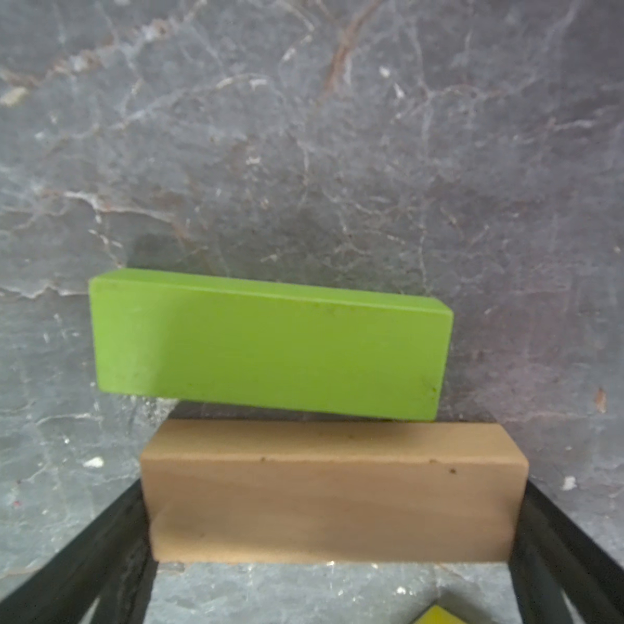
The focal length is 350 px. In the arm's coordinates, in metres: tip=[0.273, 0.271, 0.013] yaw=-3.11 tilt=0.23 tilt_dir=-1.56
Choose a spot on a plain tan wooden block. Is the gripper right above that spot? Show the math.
Plain tan wooden block: at (332, 491)
Where the gripper would land: (335, 501)
Offset right in the picture ≈ -0.001 m
Offset up in the picture ≈ 0.010 m
Picture right, in the arm's axes = (cos(yaw), sin(yaw)) = (cos(-3.11), sin(-3.11)) = (-1.000, -0.032)
Picture up, in the arm's axes = (-sin(yaw), cos(yaw)) = (0.032, -1.000)
Move = offset right · picture right + offset up · picture up = -0.001 · (-1.000, -0.032) + 0.010 · (0.032, -1.000) = (0.001, -0.010) m
Goal = tip + move = (0.273, 0.271) + (0.001, -0.010) = (0.274, 0.261) m
Length of the move = √(0.001² + (-0.010)²) = 0.010 m
Lined up (within 0.02 m)? 0.010 < 0.02, so yes
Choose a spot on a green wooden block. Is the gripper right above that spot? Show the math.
Green wooden block: at (269, 346)
Where the gripper would land: (335, 501)
Offset right in the picture ≈ -0.016 m
Offset up in the picture ≈ 0.045 m
Picture right, in the arm's axes = (cos(yaw), sin(yaw)) = (cos(-3.11), sin(-3.11)) = (-1.000, -0.032)
Picture up, in the arm's axes = (-sin(yaw), cos(yaw)) = (0.032, -1.000)
Move = offset right · picture right + offset up · picture up = -0.016 · (-1.000, -0.032) + 0.045 · (0.032, -1.000) = (0.017, -0.044) m
Goal = tip + move = (0.273, 0.271) + (0.017, -0.044) = (0.290, 0.227) m
Length of the move = √(0.017² + (-0.044)²) = 0.047 m
Lined up (within 0.02 m)? 0.047 ≥ 0.02, so no
